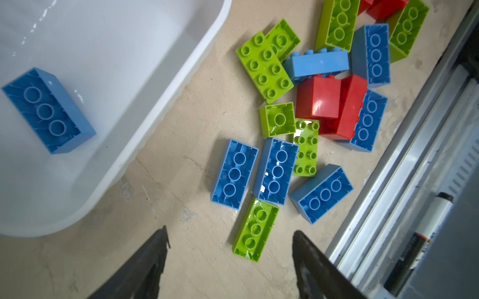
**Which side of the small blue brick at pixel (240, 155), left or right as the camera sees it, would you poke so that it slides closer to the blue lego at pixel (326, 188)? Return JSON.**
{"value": "left"}

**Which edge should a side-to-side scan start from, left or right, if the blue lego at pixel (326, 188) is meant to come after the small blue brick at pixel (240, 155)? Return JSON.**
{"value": "left"}

